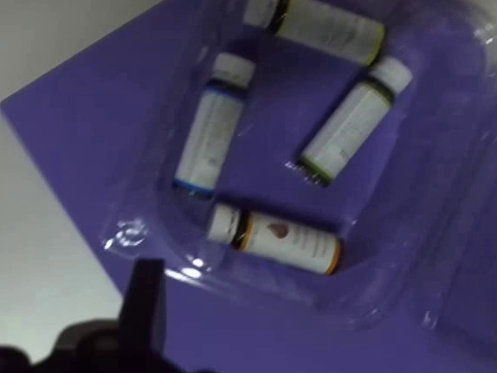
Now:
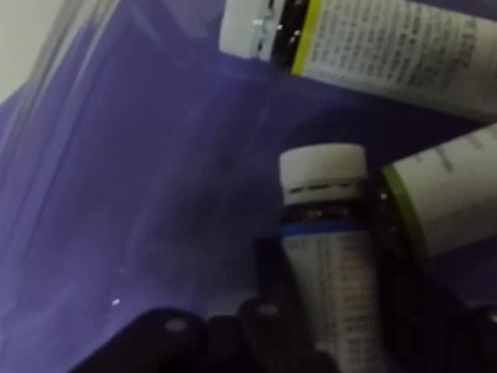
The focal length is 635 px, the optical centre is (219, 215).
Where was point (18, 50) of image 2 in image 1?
out of view
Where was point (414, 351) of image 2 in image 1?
on the gripper
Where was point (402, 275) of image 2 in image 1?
on the gripper
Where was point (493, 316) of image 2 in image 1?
on the gripper
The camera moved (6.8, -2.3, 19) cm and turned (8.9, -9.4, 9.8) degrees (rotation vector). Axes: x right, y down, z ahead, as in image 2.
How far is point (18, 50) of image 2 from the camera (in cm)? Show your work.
Match in image 1: out of view, so can't triangulate
Depth ≈ 18.3 cm
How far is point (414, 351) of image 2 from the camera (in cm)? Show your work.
Match in image 1: it moves with the camera, so can't triangulate
Depth ≈ 14.3 cm
